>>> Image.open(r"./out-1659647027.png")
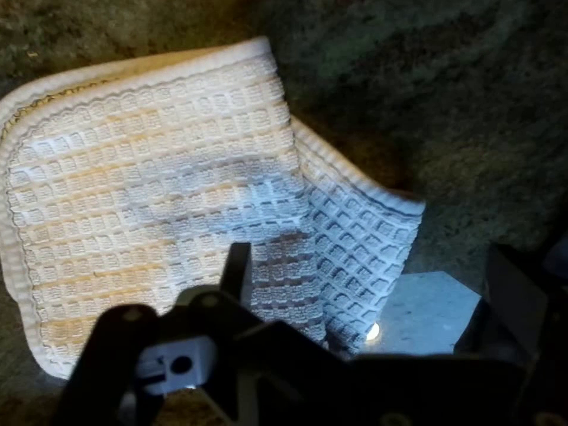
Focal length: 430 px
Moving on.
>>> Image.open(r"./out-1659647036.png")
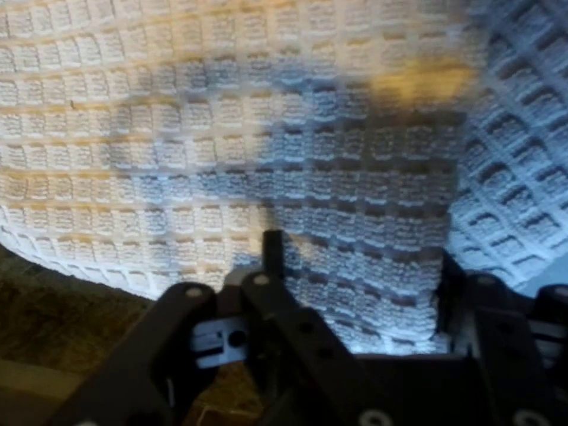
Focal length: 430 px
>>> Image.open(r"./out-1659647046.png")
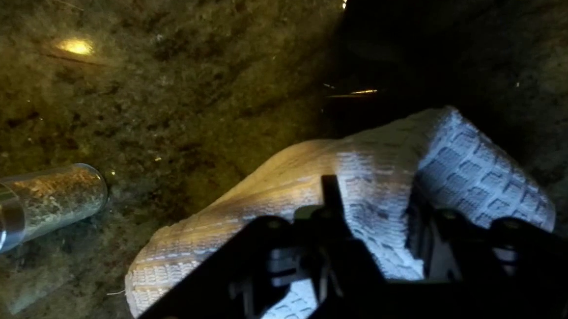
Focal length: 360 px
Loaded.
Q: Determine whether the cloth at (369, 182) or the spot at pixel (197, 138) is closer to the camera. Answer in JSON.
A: {"value": "cloth at (369, 182)"}
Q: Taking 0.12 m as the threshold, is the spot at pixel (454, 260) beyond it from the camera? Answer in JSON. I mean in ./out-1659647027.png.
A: {"value": true}
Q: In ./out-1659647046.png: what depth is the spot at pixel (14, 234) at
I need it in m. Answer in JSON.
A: {"value_m": 0.214}
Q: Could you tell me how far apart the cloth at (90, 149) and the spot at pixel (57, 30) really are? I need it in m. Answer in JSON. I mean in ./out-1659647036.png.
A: {"value_m": 0.045}
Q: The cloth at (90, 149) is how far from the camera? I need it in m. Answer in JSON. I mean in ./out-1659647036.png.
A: {"value_m": 0.165}
